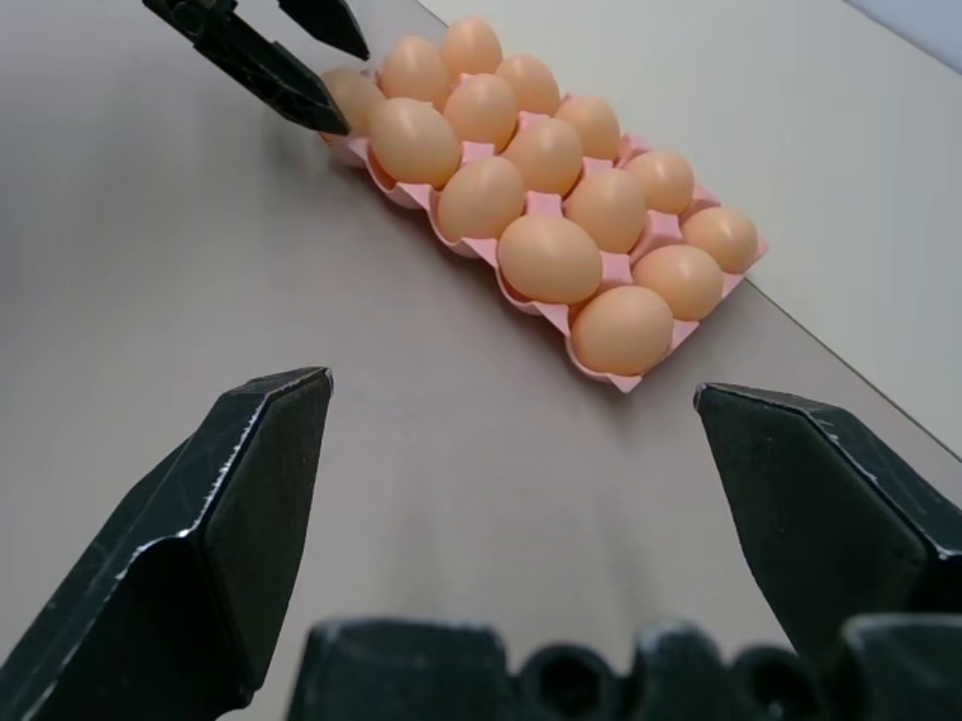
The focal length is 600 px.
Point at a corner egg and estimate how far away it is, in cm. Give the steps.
Position in the image: (683, 274)
Endpoints: (653, 251), (715, 306)
Size in pixels = sqrt((715 - 653)^2 + (306 - 251)^2) = 83 px
Physical size ≈ 3.9 cm
Depth = focal length * physical size / size in pixels = 600 * 3.9 / 83 = 28.2 cm
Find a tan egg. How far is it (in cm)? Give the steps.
Position in the image: (623, 329)
Endpoints: (571, 330), (672, 330)
Size in pixels = 672 - 571 = 101 px
Physical size ≈ 4.3 cm
Depth = focal length * physical size / size in pixels = 600 * 4.3 / 101 = 25.5 cm
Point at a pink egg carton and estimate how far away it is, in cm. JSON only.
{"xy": [663, 229], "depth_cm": 29.8}
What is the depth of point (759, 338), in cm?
31.5
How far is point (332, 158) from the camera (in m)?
0.342
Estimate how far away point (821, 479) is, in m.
0.070
